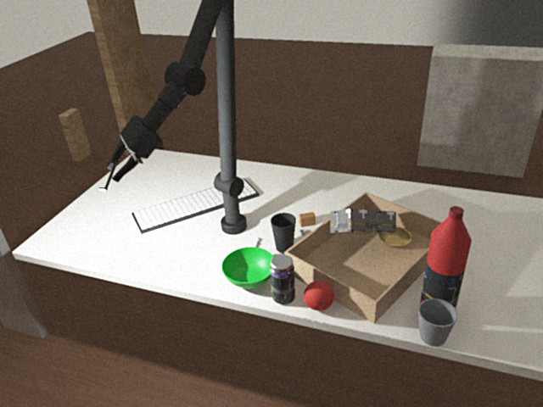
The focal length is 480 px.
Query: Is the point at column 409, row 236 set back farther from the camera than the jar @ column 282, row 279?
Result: yes
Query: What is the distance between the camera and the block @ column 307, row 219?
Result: about 1.53 m
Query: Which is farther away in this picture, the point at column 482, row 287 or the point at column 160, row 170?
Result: the point at column 160, row 170
